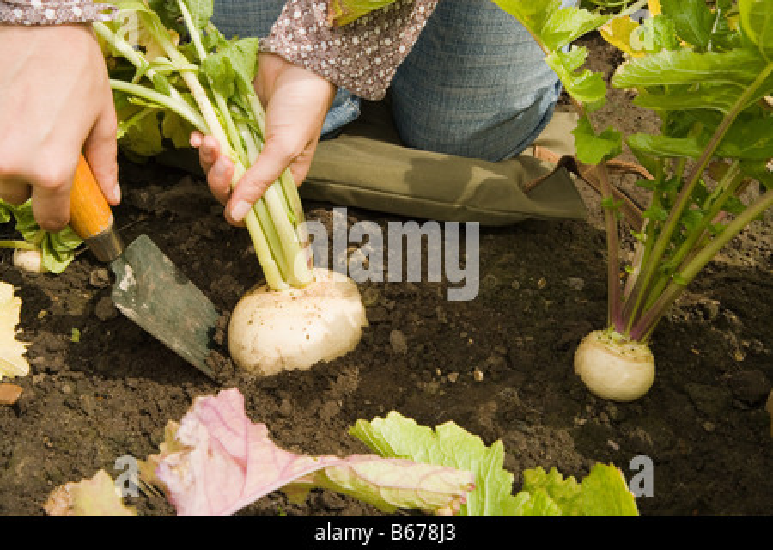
Q1. Please tell me how long the turnip root at column 296, row 325 is.
A1. approximately 4.4 in

Q2. Depth estimate for the green kneeling pad at column 433, row 177, please.
A2. approximately 40.1 in

Q3. nearer the camera? the turnip root at column 296, row 325 or the green leaf at column 445, row 454
A3. the green leaf

